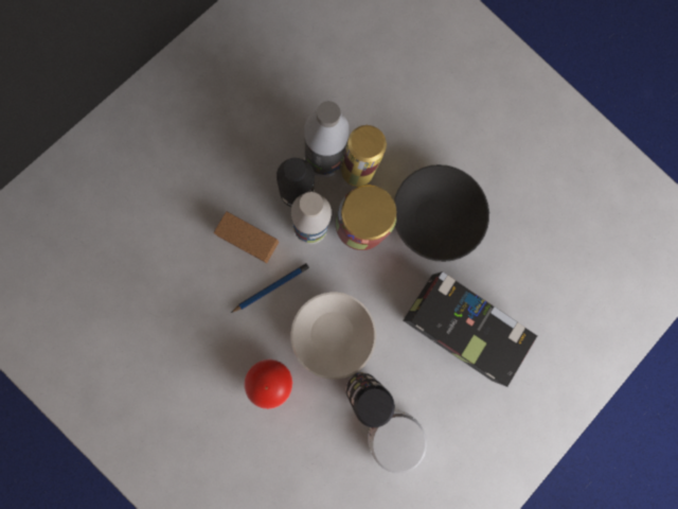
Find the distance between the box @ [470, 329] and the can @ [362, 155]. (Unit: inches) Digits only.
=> 11.8
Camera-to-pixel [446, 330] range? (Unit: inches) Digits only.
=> 26.8
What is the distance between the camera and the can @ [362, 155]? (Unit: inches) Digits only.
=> 24.7
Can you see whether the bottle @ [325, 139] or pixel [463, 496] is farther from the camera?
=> pixel [463, 496]
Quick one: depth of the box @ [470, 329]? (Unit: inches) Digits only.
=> 26.9
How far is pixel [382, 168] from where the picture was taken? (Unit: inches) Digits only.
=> 30.2
